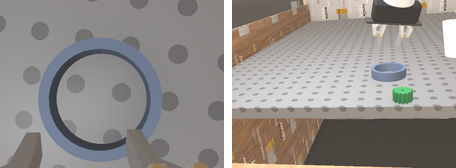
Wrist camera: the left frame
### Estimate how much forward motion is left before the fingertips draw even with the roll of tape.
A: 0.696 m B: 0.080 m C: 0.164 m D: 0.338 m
B

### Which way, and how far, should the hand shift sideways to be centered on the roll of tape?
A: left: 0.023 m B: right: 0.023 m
A

